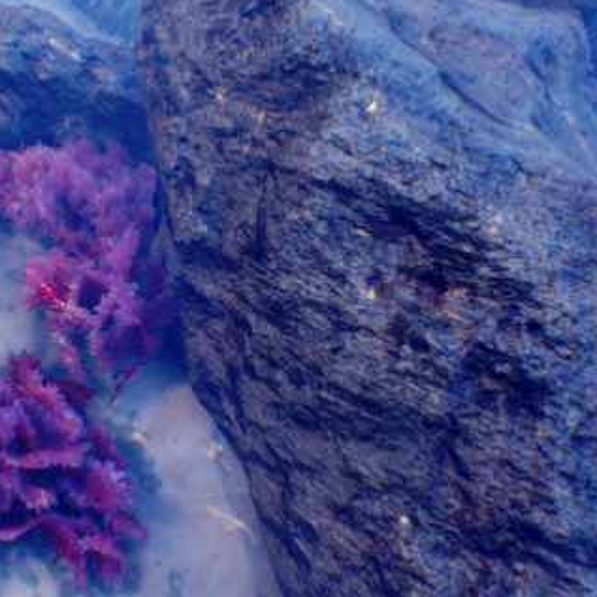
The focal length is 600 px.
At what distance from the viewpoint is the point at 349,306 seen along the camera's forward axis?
12.9 feet

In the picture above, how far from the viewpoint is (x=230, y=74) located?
4.64m

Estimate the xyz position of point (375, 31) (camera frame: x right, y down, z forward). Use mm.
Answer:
(518, -1883, 4314)

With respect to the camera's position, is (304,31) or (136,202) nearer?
(304,31)

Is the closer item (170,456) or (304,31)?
(304,31)

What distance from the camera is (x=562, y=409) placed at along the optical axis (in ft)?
11.8

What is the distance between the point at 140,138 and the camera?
6.30 m

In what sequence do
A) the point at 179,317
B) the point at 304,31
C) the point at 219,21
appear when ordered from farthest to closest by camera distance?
the point at 179,317, the point at 219,21, the point at 304,31

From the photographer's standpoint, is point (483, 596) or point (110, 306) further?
point (110, 306)

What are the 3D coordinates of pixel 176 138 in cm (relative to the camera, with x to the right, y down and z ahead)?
(-105, -135, 498)

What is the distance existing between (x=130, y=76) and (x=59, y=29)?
797mm

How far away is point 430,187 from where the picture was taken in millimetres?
3855

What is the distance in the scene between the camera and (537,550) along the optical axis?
145 inches

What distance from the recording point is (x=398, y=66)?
4.08 meters

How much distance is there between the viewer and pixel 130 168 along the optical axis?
627 cm

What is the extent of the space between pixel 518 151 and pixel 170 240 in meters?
3.10

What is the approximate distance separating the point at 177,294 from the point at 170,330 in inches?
15.8

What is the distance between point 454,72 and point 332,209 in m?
1.70

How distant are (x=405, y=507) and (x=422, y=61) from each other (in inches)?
122

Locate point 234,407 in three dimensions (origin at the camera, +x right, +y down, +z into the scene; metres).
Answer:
(-0.56, 0.92, 5.04)

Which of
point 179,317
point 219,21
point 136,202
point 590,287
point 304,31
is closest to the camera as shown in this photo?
point 590,287

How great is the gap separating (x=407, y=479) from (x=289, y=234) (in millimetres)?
1779

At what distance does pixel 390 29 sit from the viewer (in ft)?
15.2
